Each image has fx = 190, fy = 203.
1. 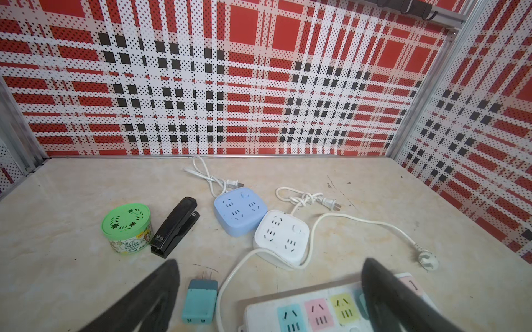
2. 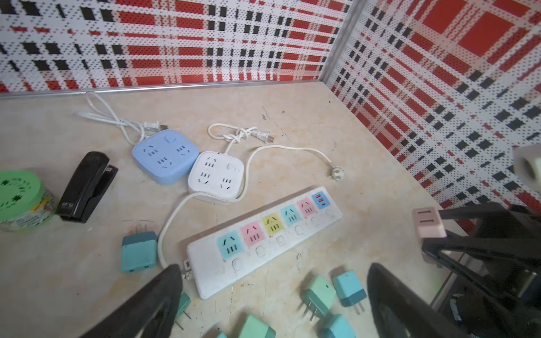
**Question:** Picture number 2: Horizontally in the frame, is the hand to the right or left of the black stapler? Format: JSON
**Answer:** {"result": "right"}

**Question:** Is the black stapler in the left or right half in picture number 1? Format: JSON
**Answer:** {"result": "left"}

